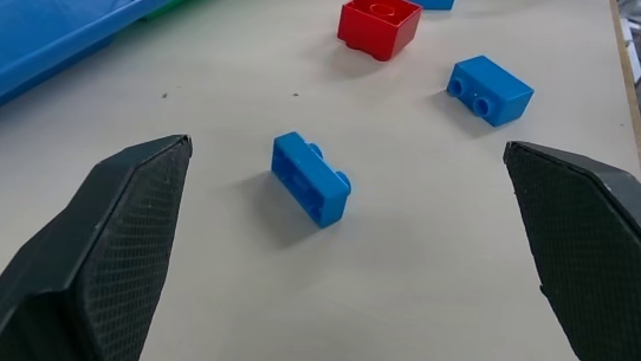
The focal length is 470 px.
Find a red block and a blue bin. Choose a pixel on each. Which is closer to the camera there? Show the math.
Red block: at (379, 21), depth ≈ 23.0 cm
Blue bin: at (24, 1), depth ≈ 16.0 cm
Depths: 16.0 < 23.0
Closer to the camera: blue bin
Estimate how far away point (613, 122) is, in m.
0.221
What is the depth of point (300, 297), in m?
0.133
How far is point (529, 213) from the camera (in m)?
0.092
